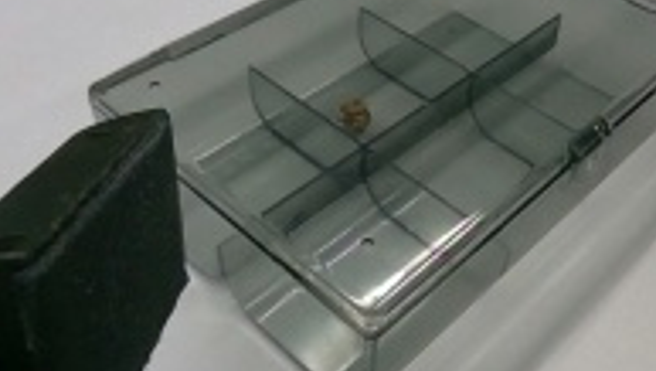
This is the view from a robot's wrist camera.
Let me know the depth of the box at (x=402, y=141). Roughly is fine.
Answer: That's 264 mm.
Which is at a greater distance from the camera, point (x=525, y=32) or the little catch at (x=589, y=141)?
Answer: Point (x=525, y=32) sits farther back.
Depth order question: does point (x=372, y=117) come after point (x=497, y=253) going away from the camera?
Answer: Yep.
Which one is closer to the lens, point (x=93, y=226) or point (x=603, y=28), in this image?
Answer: That's point (x=93, y=226).
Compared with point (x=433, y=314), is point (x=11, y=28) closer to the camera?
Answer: Nope.
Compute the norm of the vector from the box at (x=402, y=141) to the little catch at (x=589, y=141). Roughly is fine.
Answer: The distance is about 70 mm.
